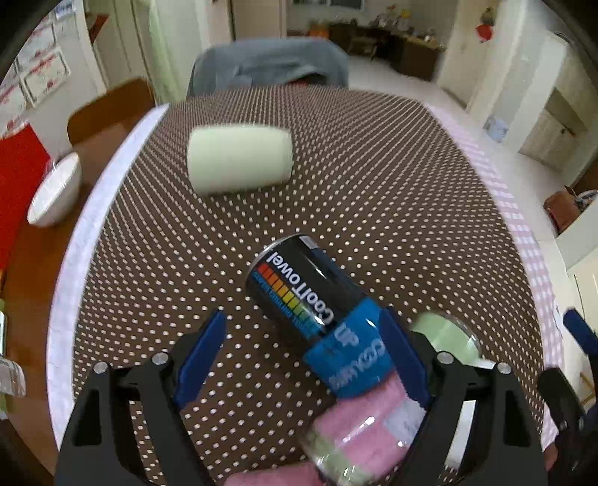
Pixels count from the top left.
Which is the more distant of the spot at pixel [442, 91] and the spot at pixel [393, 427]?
The spot at pixel [442, 91].
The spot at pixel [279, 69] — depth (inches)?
21.2 inches.
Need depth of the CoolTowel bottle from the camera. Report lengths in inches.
5.6 inches.
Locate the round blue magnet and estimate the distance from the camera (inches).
No round blue magnet in view, so I can't say.
